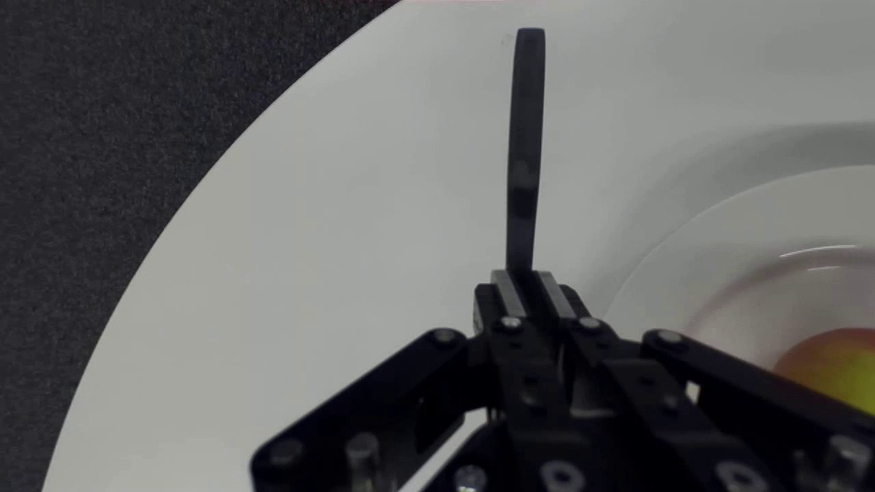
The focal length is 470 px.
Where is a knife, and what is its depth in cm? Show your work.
Pixel: (526, 143)
Opposite edges: (519, 271), (530, 28)
Apparent size = sqrt((530 - 519)^2 + (271 - 28)^2) = 243 px
Real size ≈ 8.4 cm
Distance = focal length * real size / apparent size = 470 * 8.4 / 243 = 16.2 cm
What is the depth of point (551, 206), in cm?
27.9
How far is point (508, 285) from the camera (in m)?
0.154
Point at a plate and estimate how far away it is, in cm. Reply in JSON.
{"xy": [690, 247], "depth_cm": 24.0}
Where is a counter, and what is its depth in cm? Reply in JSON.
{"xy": [287, 273], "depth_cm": 32.2}
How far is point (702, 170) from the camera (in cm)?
26.0
